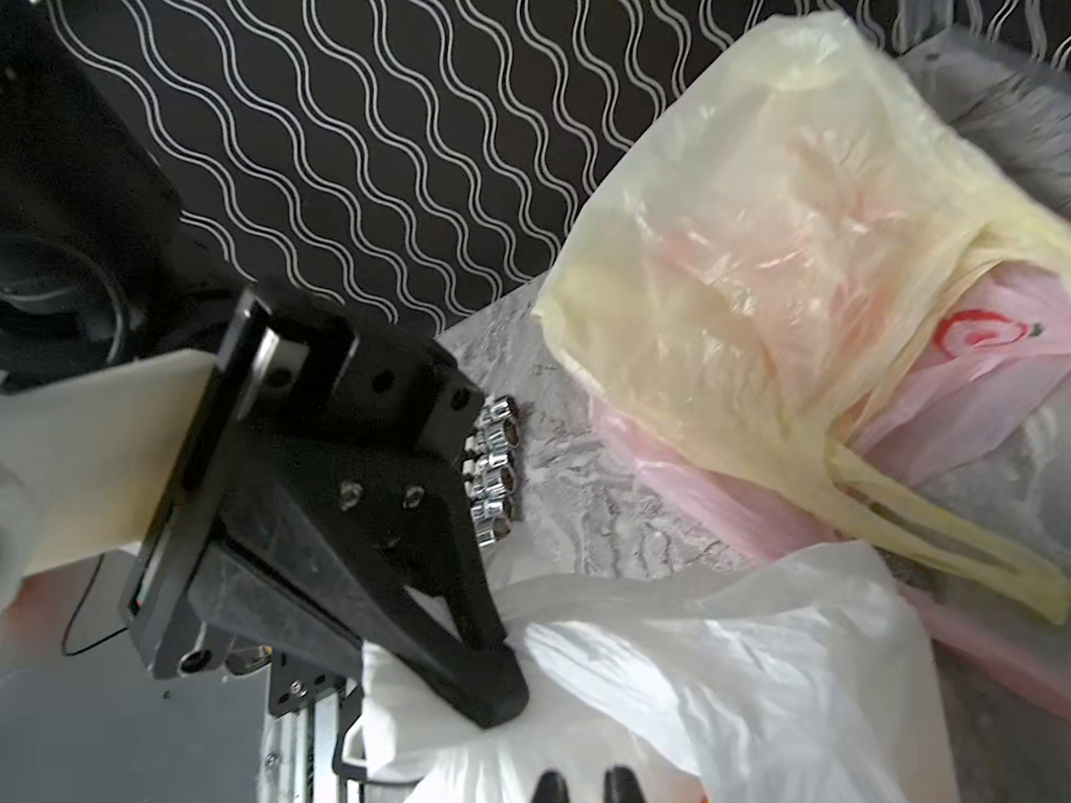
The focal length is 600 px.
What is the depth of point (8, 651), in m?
0.67
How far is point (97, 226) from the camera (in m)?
0.16
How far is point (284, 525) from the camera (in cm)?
13.4
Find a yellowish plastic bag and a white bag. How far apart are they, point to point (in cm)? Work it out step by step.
Yellowish plastic bag: pixel (776, 248), depth ≈ 43.3 cm
White bag: pixel (752, 685), depth ≈ 13.6 cm
Gap across the image ≈ 21.9 cm
Depth gap = 43.3 − 13.6 = 29.7 cm
Straight-line distance = √(gap across the image² + depth gap²) = √(21.9² + 29.7²) = 36.9 cm
